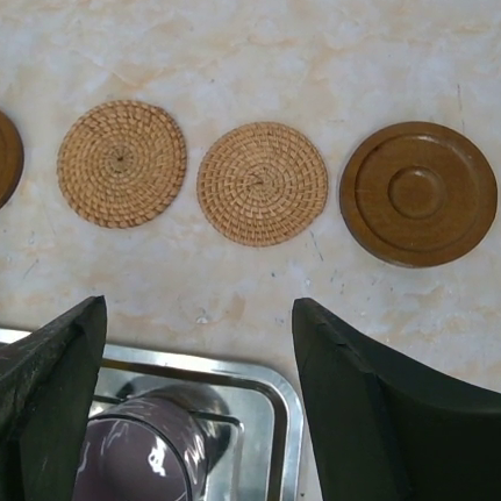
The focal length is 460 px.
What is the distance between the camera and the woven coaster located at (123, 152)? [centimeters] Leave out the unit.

36.7

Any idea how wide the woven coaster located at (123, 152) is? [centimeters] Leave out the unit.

10.6

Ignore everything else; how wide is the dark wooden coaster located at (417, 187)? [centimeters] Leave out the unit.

11.0

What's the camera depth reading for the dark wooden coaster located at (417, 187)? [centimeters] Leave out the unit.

33.4

